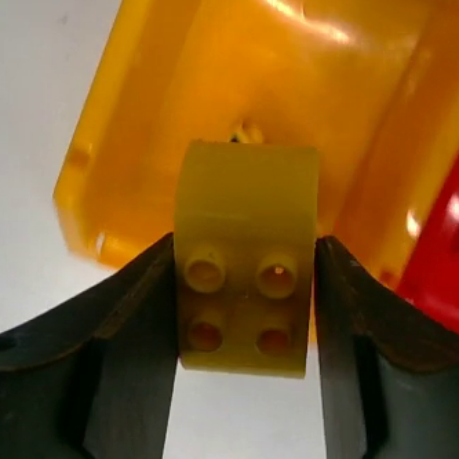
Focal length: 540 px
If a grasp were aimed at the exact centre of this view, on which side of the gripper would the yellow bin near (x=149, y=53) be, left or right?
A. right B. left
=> B
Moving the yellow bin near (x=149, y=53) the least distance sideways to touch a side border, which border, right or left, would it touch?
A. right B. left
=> B
